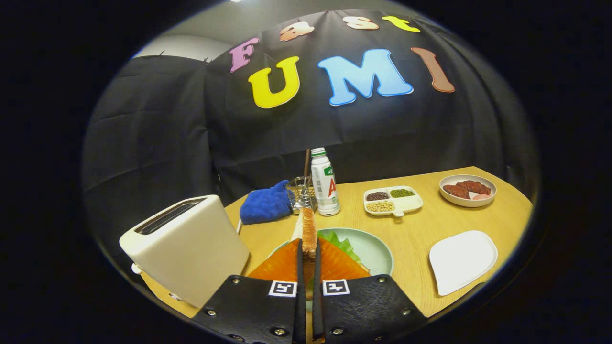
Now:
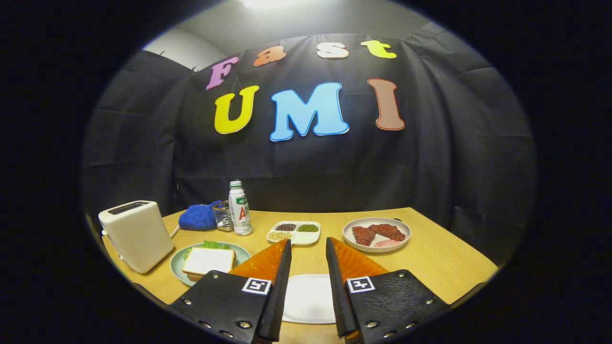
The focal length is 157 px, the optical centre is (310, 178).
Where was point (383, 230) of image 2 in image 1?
[471, 185]
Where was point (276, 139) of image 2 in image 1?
[338, 104]
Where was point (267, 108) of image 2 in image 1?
[316, 76]
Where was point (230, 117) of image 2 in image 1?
[273, 90]
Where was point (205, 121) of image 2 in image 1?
[240, 101]
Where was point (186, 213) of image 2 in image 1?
[248, 203]
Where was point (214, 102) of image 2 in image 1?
[248, 80]
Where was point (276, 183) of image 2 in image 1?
[347, 152]
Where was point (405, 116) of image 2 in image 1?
[452, 80]
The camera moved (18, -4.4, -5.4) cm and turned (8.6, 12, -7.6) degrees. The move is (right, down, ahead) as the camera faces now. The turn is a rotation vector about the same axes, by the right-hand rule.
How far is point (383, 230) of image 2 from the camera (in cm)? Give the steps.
Match in image 1: (471, 185)
Lens distortion: too large to triangulate
Depth ≈ 41.9 cm
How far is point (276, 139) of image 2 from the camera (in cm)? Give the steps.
Match in image 1: (338, 104)
Lens distortion: too large to triangulate
Depth ≈ 67.8 cm
